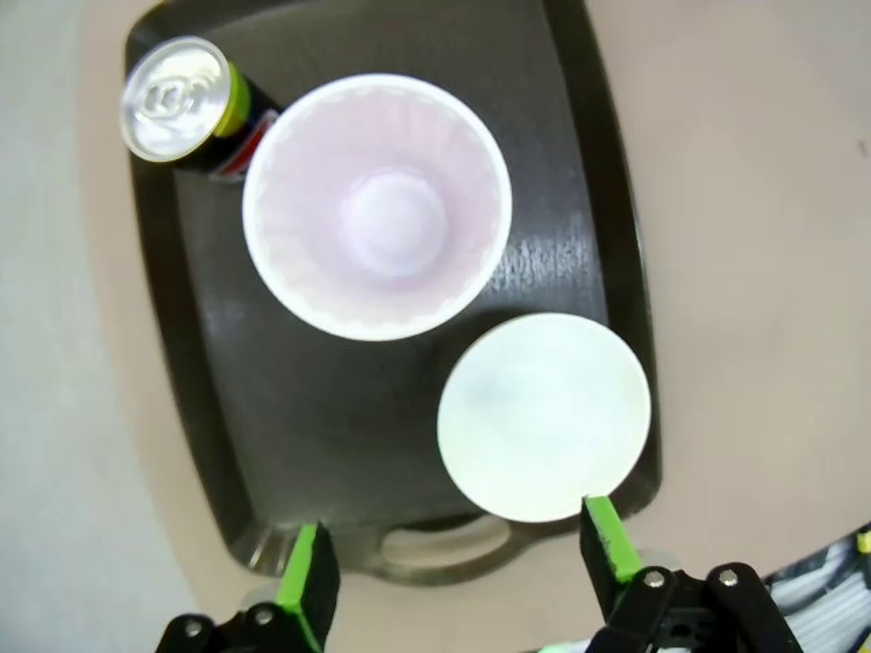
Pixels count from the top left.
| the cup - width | 0.098 meters. |
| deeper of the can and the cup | The cup. |
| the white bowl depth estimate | 0.247 meters. |
